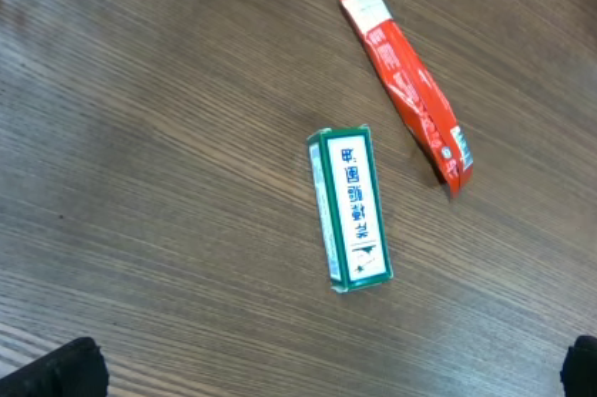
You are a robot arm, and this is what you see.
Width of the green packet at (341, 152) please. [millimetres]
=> 36 millimetres.
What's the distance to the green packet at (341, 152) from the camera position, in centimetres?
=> 27.1 centimetres.
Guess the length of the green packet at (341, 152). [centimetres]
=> 9.4 centimetres.
